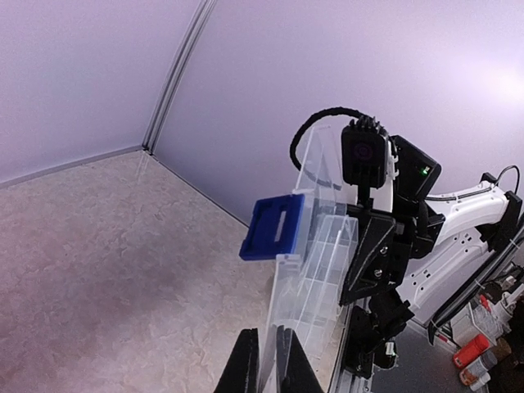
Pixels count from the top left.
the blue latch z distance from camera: 3.8 in
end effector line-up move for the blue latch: right 0.1 in, up 1.5 in
